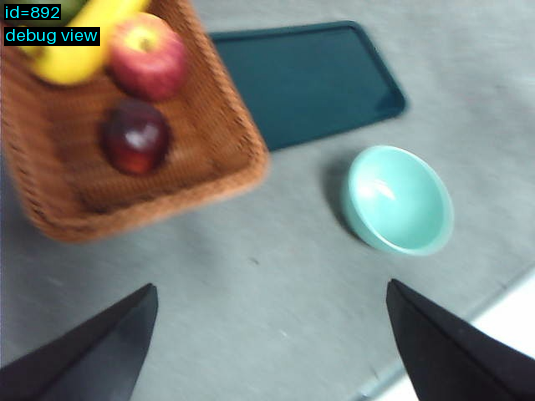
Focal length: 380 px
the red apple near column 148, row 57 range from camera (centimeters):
34
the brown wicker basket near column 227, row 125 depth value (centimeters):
37
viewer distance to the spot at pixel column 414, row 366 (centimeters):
10
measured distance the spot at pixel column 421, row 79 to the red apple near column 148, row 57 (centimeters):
42
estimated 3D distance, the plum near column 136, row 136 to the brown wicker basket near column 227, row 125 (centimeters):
9
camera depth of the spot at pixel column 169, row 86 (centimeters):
36
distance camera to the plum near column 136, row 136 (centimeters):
31
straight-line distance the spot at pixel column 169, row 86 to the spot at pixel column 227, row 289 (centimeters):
20
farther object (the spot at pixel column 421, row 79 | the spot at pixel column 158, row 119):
spot at pixel column 421, row 79
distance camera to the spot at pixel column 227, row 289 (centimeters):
36
